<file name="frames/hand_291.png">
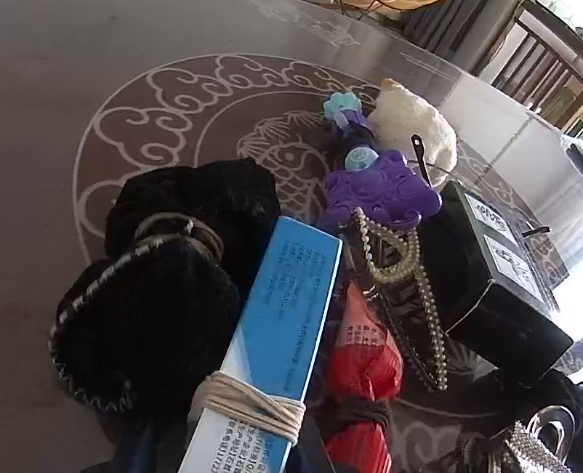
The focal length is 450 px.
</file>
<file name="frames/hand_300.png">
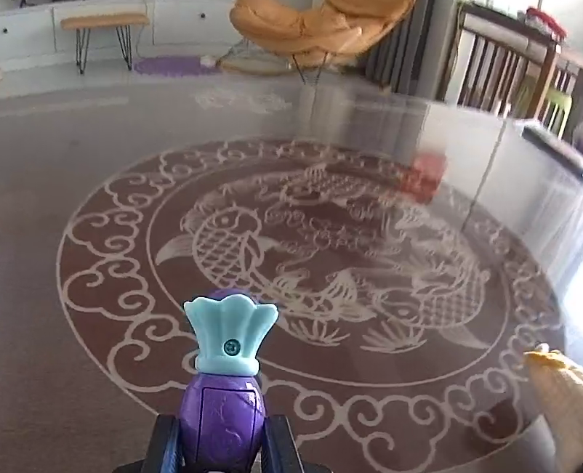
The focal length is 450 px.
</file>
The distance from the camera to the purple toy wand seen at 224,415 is 9.9cm.
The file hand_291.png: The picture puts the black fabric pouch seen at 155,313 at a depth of 9.9cm.
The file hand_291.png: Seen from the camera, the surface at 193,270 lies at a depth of 10.2cm.
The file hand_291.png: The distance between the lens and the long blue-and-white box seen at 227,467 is 8.4cm.
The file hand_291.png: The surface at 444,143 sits 25.6cm from the camera.
